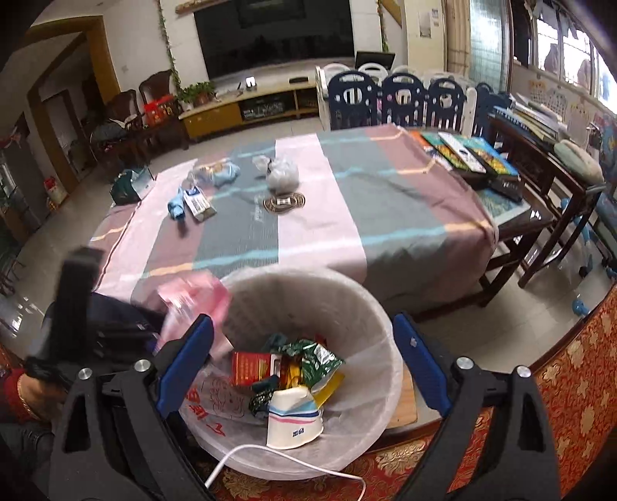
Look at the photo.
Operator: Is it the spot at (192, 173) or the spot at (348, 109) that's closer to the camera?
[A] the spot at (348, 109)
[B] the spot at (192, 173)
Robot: [B] the spot at (192, 173)
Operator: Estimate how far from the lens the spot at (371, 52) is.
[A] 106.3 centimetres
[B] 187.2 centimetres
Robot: [B] 187.2 centimetres
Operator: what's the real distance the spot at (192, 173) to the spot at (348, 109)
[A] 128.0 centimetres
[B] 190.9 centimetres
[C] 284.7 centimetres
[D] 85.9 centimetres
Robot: [A] 128.0 centimetres
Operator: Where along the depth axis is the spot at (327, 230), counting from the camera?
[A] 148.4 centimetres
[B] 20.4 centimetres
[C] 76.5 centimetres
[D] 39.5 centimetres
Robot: [D] 39.5 centimetres
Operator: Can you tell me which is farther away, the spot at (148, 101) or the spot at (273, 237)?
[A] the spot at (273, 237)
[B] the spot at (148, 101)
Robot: [B] the spot at (148, 101)
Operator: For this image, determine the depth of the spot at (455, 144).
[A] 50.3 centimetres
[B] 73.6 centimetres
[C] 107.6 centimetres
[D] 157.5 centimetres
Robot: [A] 50.3 centimetres
